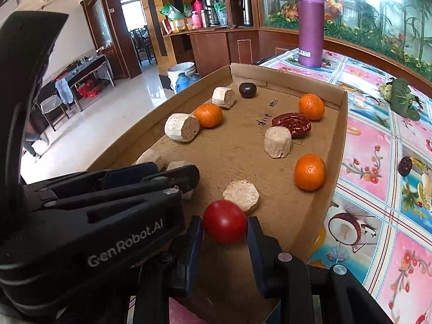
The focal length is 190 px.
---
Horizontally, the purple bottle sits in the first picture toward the right.
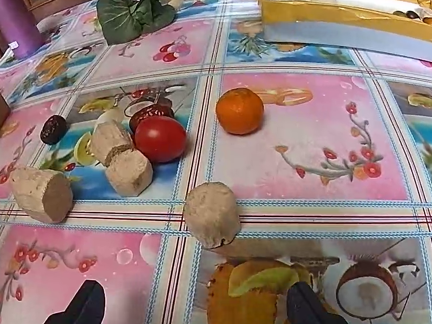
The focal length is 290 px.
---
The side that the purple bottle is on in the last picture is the left.
